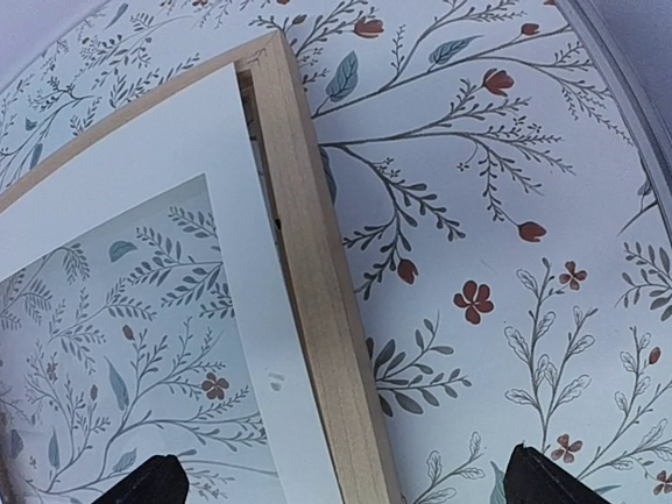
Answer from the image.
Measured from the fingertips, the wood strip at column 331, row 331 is 2.5 in away.
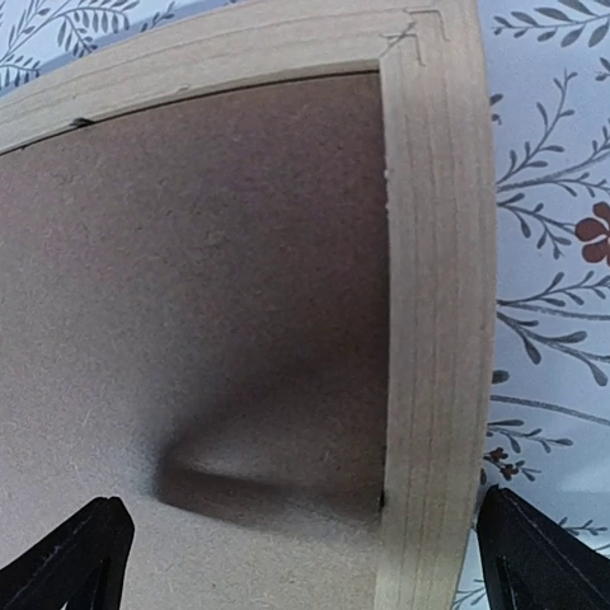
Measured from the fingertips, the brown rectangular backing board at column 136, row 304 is 2.6 in away.
